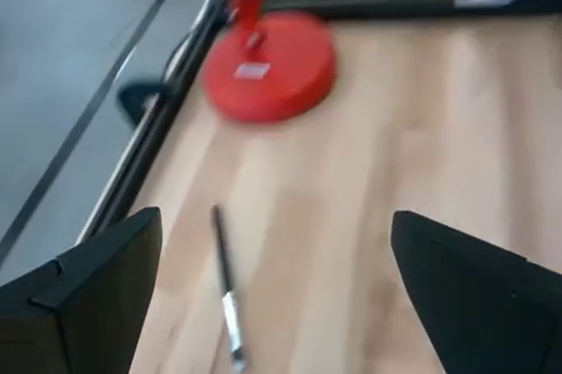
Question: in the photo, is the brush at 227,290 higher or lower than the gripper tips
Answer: Lower.

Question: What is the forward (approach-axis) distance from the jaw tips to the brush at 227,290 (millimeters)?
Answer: 168 millimeters.

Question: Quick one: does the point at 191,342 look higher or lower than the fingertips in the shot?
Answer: Lower.

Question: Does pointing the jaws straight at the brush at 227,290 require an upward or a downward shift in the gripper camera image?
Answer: Down.

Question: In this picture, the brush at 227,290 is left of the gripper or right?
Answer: Left.

